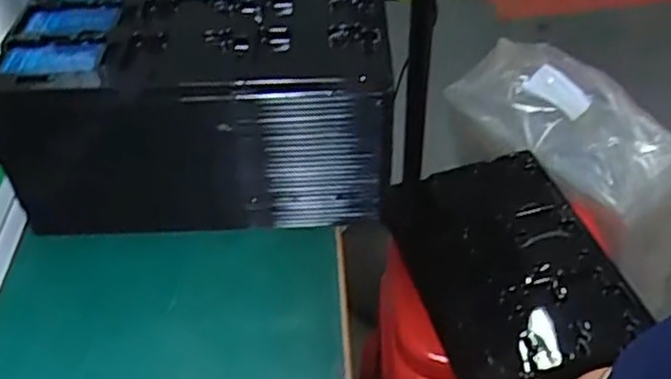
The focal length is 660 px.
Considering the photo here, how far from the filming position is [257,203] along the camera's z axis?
60.2cm

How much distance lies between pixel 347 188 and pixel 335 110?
0.291 ft

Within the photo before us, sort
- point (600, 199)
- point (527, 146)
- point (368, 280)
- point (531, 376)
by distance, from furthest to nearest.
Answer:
point (368, 280) > point (527, 146) > point (600, 199) > point (531, 376)

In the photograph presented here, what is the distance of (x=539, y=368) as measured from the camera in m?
0.730

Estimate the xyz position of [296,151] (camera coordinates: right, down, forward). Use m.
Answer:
(-0.033, -0.032, 0.554)

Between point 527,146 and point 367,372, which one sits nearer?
point 527,146

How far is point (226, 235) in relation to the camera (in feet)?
1.958

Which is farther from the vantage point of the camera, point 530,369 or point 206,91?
point 530,369

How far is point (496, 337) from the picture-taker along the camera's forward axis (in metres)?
0.762

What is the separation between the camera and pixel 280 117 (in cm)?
52.5

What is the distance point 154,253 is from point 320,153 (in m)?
0.181

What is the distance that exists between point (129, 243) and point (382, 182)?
0.239 metres

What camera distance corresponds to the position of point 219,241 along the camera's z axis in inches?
23.41

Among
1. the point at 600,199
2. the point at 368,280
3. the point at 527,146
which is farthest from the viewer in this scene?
the point at 368,280

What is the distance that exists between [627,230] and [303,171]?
0.564 m

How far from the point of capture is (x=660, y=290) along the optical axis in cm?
107.7

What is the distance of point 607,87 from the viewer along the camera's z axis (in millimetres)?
934

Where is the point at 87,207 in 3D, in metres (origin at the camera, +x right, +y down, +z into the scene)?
(-0.236, 0.017, 0.625)

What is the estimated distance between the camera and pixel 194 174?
58.6 cm

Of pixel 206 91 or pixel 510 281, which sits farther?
pixel 510 281

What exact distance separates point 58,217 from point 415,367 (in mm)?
461

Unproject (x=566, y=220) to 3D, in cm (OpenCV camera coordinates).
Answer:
(30.0, 4.0, 86.8)

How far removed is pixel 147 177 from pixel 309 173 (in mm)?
150
